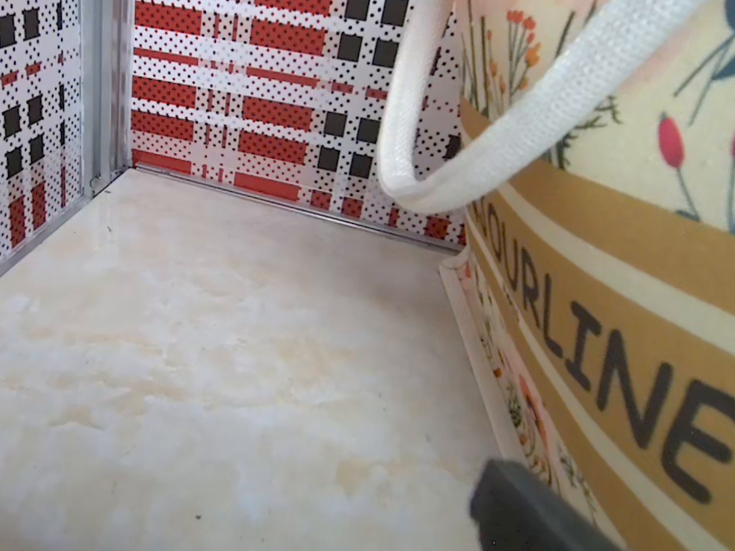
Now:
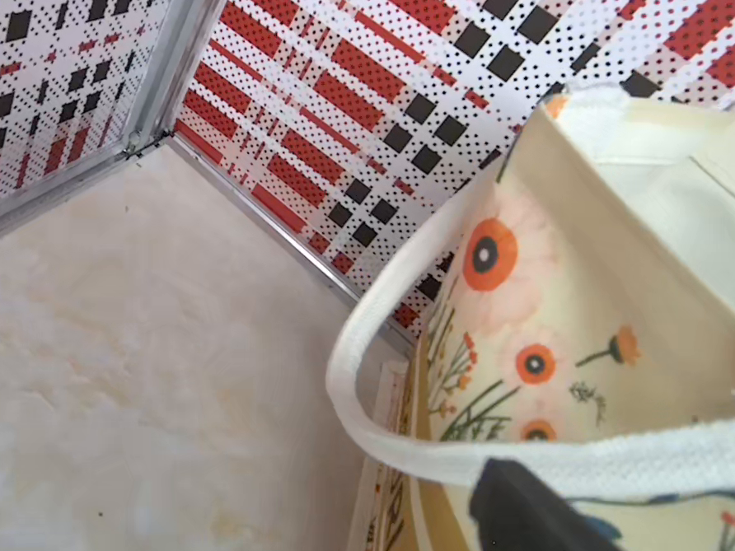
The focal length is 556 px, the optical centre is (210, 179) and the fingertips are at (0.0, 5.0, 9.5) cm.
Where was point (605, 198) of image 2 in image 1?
out of view
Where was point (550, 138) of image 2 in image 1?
out of view
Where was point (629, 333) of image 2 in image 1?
out of view
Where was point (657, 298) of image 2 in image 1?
out of view
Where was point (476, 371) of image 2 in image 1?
[540, 31]
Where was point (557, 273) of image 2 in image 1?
out of view
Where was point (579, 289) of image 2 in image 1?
out of view
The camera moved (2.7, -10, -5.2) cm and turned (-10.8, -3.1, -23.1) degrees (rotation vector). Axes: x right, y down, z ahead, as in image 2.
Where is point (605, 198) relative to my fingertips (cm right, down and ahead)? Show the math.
Match in image 1: out of view, so can't triangulate
Depth by eye ≈ 18.4 cm
Right of the camera = (x − centre x) × depth / focal length = (605 − 210) × 18.4 / 556 = 13.1 cm
Down from the camera = (y − centre y) × depth / focal length = (198 − 179) × 18.4 / 556 = 0.6 cm
Offset = (right, down, depth) − fingertips = (13.1, 0.6, 18.4) − (0.0, 5.0, 9.5) = (13.1, -4.4, 8.9) cm
If I closed now, would that point be between the fingertips? no
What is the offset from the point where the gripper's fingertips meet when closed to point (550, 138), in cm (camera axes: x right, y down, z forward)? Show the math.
Match in image 1: out of view, so can't triangulate
Depth by eye ≈ 20.9 cm
Right of the camera ≈ 12.7 cm
Down from the camera ≈ -1.4 cm
Offset = (right, down, depth) − fingertips = (12.7, -1.4, 20.9) − (0.0, 5.0, 9.5) = (12.7, -6.4, 11.4) cm
If I closed now, would that point be between the fingertips? no
